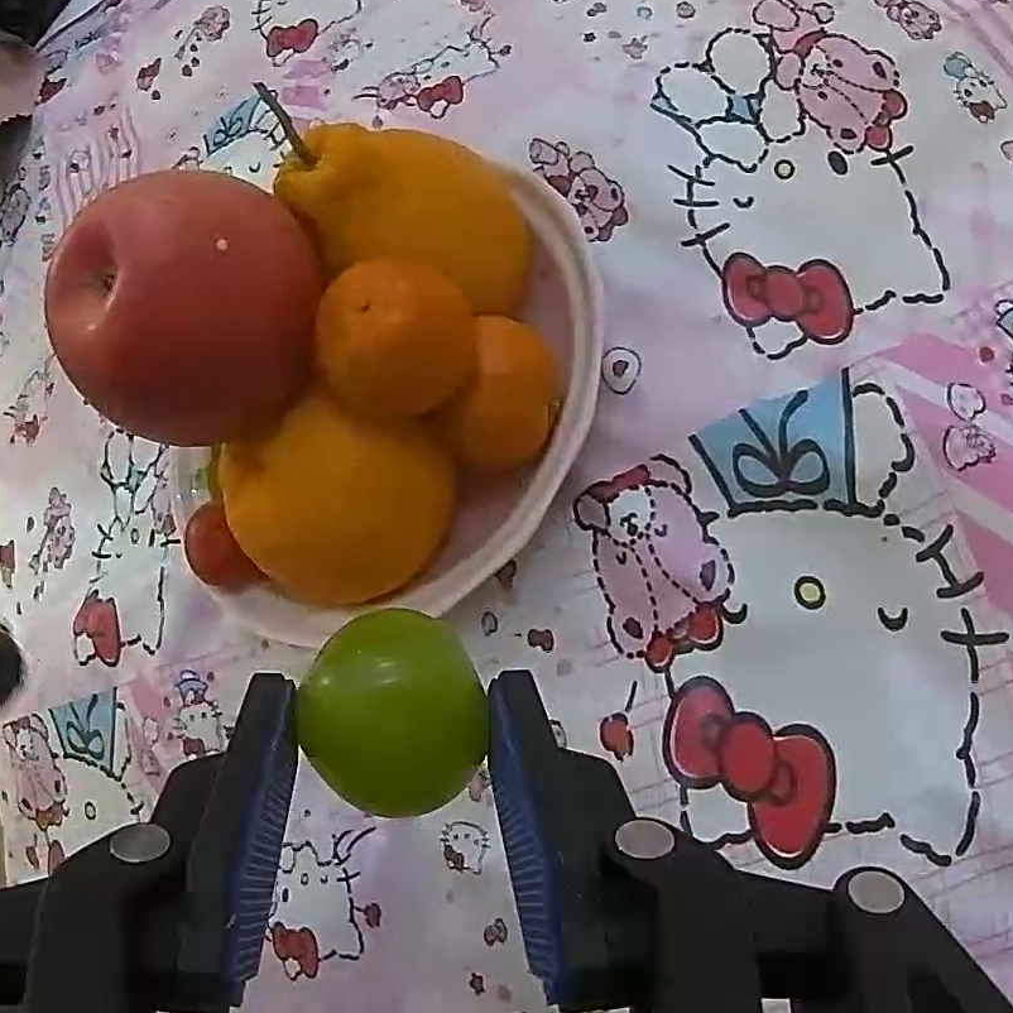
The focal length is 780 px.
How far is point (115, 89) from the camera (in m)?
0.521
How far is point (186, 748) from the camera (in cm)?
31.0
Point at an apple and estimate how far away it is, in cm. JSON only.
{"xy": [183, 305], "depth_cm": 19.2}
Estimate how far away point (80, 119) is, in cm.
53.4
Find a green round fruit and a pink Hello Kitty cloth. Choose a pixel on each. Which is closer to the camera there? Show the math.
Green round fruit: pixel (394, 711), depth ~ 11.7 cm
Pink Hello Kitty cloth: pixel (992, 229), depth ~ 16.7 cm
Depths: 11.7 < 16.7
Closer: green round fruit
